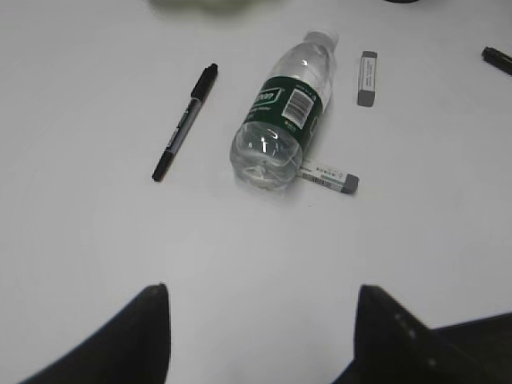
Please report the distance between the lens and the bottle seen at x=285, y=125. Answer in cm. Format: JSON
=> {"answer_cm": 34.6}
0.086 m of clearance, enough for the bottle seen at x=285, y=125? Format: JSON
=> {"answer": true}
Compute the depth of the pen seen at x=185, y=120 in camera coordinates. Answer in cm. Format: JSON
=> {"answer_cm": 40.6}
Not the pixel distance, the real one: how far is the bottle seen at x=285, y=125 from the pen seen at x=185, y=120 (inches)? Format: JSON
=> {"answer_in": 4.2}
